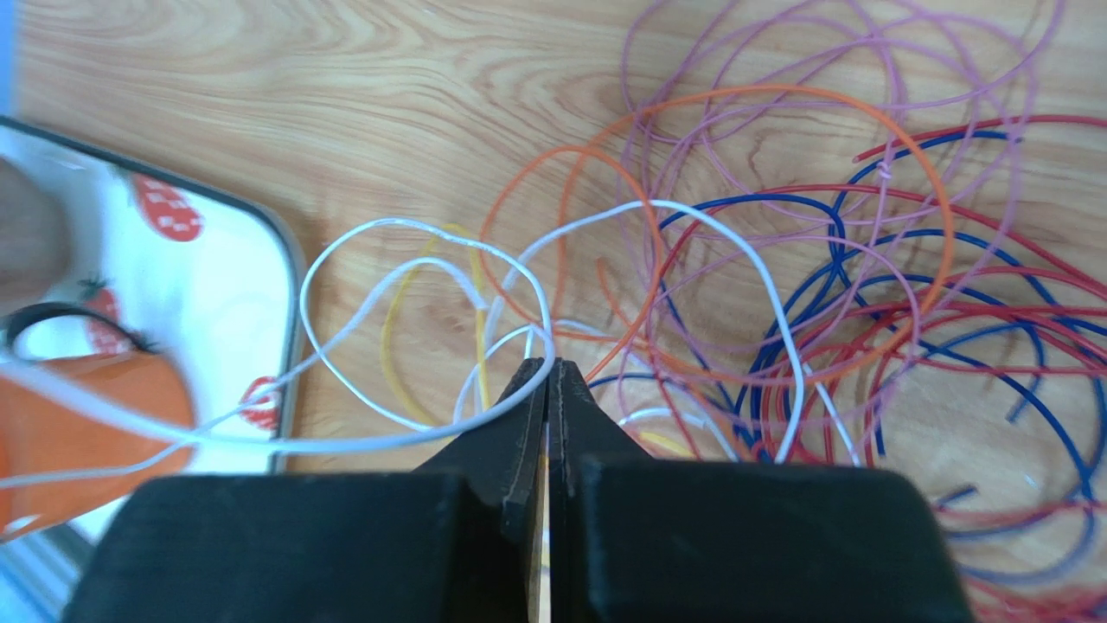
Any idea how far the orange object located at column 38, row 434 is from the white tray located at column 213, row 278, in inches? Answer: approx 4.2 inches
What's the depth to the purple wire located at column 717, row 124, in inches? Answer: I'd estimate 7.6 inches.
